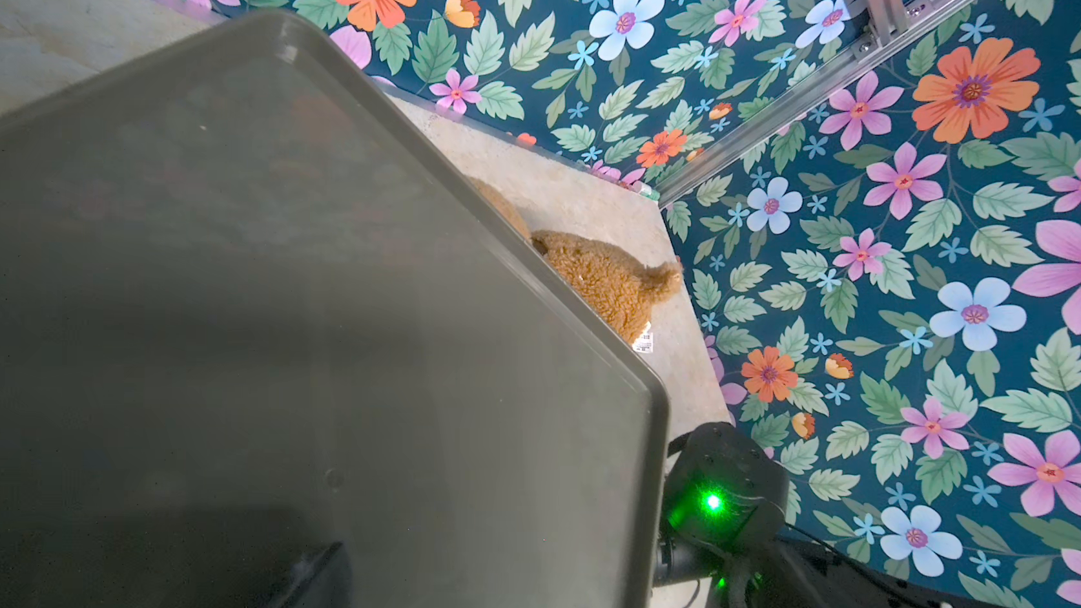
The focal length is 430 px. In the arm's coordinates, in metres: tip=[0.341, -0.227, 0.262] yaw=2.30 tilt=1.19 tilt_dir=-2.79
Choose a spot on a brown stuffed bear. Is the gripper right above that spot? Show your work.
Brown stuffed bear: at (615, 283)
Going straight down, the gripper lands at: (457, 579)
Gap right in the image ≈ 0.165 m
Gap up in the image ≈ 0.220 m
Image right, in the arm's axes = (cos(yaw), sin(yaw)) = (cos(2.30), sin(2.30)) = (-0.666, 0.746)
Image up, in the arm's axes = (-sin(yaw), cos(yaw)) = (-0.746, -0.666)
Move = gap right × image right + gap up × image up = 0.165 × (-0.666, 0.746) + 0.220 × (-0.746, -0.666) = (-0.274, -0.023) m
New position = tip + move = (0.341, -0.227) + (-0.274, -0.023) = (0.067, -0.250) m
Length of the move = √((-0.274)² + (-0.023)²) = 0.275 m
Lined up (within 0.02 m)? 0.275 ≥ 0.02, so no
